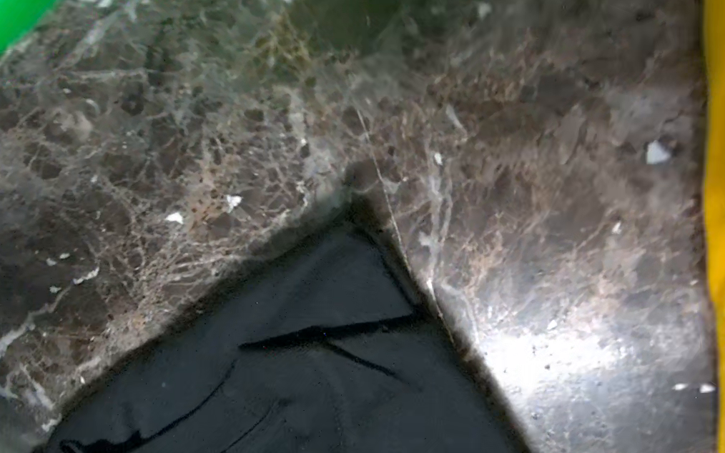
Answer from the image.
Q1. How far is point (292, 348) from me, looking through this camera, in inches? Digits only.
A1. 7.9

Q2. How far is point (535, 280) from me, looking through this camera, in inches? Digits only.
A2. 6.9

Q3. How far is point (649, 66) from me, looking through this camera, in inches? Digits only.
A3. 6.0

